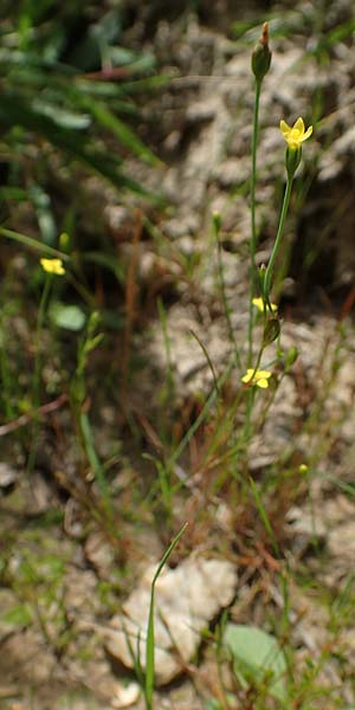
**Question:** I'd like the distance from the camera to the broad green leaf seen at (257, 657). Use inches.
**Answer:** The z-distance from the camera to the broad green leaf seen at (257, 657) is 9.3 inches.

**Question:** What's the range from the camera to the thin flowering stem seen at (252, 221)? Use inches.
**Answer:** The depth at the thin flowering stem seen at (252, 221) is 8.0 inches.

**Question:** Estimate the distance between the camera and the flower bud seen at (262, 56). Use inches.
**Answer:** Judging by eye, the flower bud seen at (262, 56) is 7.7 inches from the camera.

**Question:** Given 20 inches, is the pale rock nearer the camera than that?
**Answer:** yes

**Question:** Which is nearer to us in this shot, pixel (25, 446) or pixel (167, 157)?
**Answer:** Looking at pixel (25, 446) and pixel (167, 157), what sits nearer the lens is pixel (25, 446).

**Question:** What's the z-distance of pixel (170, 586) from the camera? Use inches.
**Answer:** In this image, the depth of pixel (170, 586) is roughly 10.1 inches.

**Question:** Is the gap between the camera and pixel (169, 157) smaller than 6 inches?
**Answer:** no

